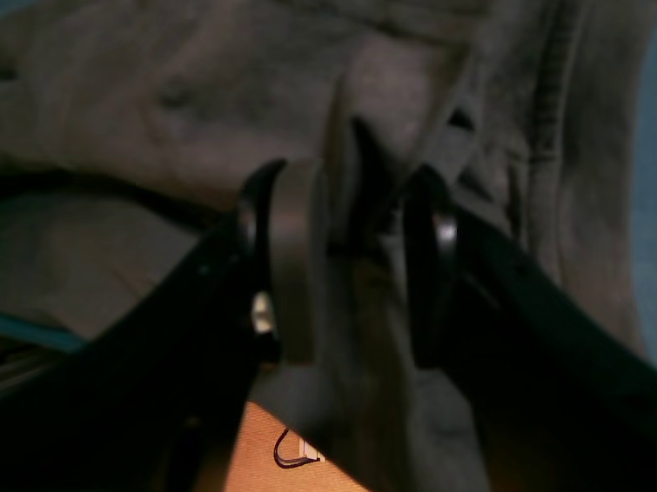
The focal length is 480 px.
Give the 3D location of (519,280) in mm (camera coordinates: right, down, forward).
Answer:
(30, 5, 74)

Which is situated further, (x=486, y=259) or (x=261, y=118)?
(x=261, y=118)

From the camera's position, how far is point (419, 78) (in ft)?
0.390

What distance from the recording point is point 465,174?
123mm

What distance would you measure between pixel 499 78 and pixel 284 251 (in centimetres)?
7.5

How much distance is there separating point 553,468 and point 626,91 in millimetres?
92

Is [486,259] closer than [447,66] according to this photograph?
Yes

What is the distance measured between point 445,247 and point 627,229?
0.211 feet

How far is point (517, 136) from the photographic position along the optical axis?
4.78 inches

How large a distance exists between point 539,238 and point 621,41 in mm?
52

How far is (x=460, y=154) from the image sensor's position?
0.121 metres

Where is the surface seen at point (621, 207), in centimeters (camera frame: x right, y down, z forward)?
(7.4, -1.0, 11.5)

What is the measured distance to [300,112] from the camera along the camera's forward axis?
13.1 centimetres

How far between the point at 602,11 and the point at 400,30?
0.049m

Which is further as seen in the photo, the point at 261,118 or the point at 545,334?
the point at 261,118

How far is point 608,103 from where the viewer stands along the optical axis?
112 mm

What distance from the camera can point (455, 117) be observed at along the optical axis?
0.119 meters

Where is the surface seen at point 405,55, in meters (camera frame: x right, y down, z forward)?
(0.020, -0.050, 0.121)

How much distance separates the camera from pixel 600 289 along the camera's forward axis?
12.0 centimetres

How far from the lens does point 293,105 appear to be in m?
0.131

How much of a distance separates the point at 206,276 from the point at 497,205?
0.081 meters
